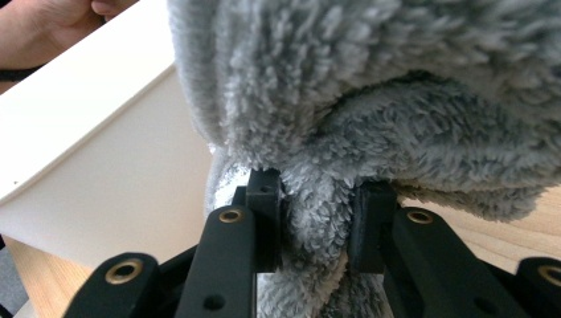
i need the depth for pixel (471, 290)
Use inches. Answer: 1.9
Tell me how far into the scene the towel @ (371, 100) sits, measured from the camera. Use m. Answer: 0.066
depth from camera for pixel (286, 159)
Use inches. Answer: 3.1
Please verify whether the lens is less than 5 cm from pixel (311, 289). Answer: No.
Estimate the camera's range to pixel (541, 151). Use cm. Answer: 6.1
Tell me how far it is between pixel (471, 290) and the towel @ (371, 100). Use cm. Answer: 4.1
